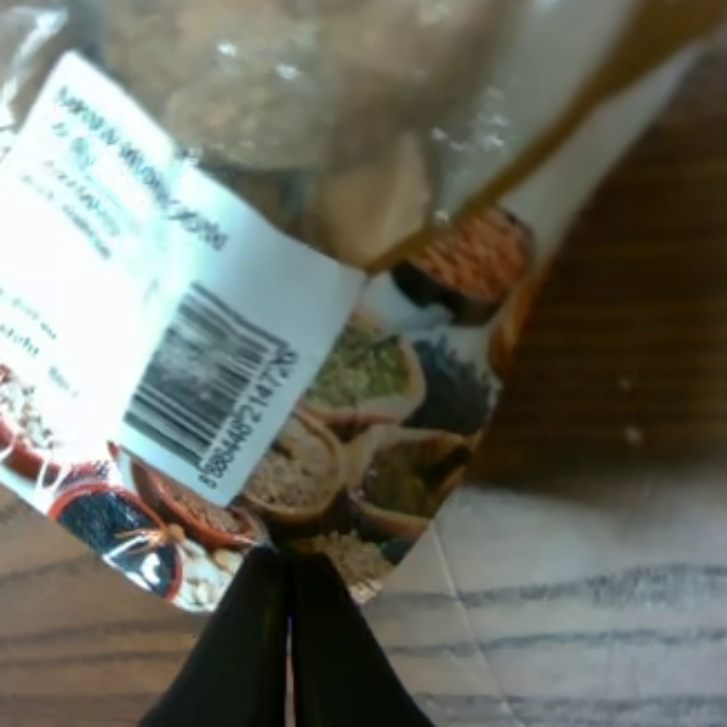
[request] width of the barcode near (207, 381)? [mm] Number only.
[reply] 11
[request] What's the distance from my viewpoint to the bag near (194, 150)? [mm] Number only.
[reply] 77
